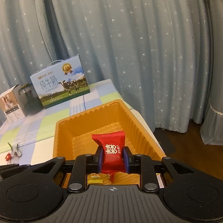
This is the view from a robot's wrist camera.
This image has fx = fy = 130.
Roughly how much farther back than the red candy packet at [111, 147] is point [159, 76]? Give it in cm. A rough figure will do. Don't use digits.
Eighty-six centimetres.
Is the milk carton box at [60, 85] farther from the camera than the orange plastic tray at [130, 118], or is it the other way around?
The milk carton box.
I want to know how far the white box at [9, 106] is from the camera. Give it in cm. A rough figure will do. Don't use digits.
Fifty-eight centimetres.
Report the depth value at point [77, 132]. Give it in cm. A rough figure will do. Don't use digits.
Thirty-nine centimetres.
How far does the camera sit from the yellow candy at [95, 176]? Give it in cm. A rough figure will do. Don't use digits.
Twenty-five centimetres.
